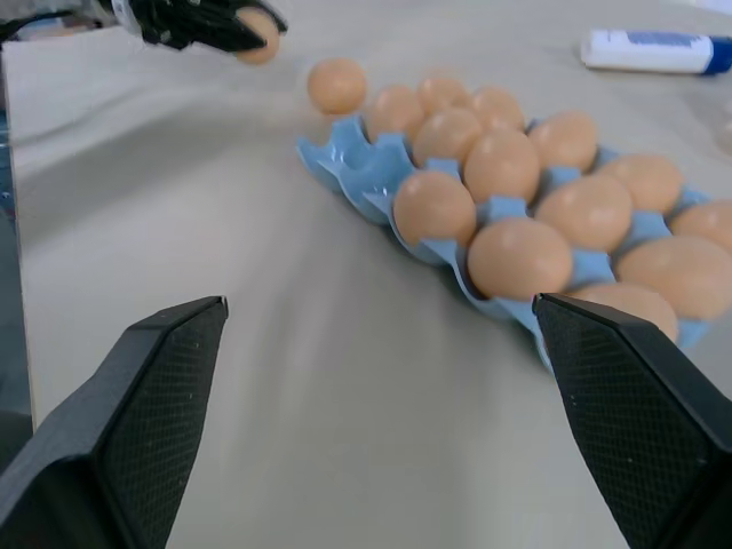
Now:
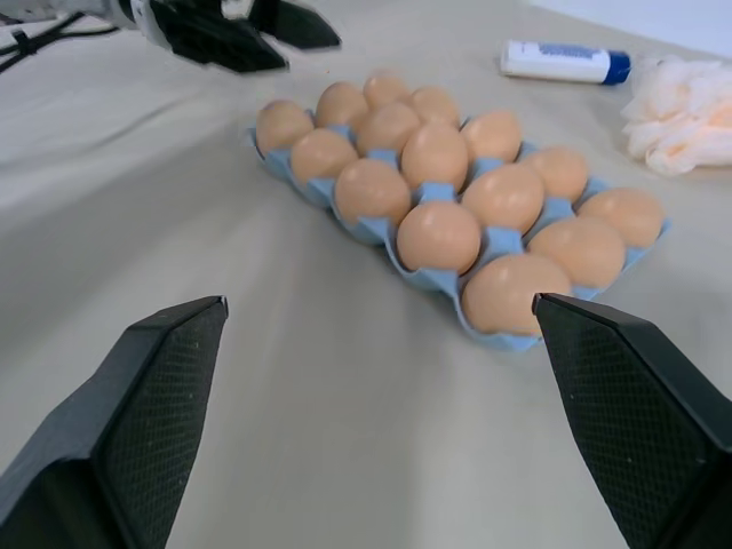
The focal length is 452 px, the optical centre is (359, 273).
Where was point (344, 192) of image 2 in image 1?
[403, 208]
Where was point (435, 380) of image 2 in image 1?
[501, 419]
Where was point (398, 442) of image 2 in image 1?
[459, 490]
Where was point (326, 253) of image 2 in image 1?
[384, 267]
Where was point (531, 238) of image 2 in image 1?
[619, 262]
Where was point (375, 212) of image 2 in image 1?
[438, 230]
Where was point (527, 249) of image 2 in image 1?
[617, 276]
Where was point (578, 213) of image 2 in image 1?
[673, 230]
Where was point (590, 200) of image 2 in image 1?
[687, 214]
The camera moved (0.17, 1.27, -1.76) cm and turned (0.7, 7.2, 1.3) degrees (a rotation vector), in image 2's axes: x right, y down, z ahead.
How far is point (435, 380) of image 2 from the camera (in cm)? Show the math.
In image 1: (501, 419)
Lens distortion: small
Corrected for the turn = (501, 419) rotated by (-0.7, -7.2, -1.3) degrees = (444, 418)
Shift in y = 418 - 380 = 38 px
Pixels from centre = 418 - 273 = 145 px
Depth = (focal length * move down - pixels from centre * move ahead) / shift = (452 * 1.27 - 145 * (-1.76)) / 38 = (574.04 - (-255.2)) / 38 = 829.24 / 38 = 21.8 cm
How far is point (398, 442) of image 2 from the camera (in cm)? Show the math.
In image 1: (459, 490)
Lens distortion: small
Corrected for the turn = (459, 490) rotated by (-0.7, -7.2, -1.3) degrees = (406, 491)
Shift in y = 491 - 442 = 49 px
Pixels from centre = 491 - 273 = 218 px
Depth = (focal length * move down - pixels from centre * move ahead) / shift = (452 * 1.27 - 218 * (-1.76)) / 49 = (574.04 - (-383.68)) / 49 = 957.72 / 49 = 19.5 cm
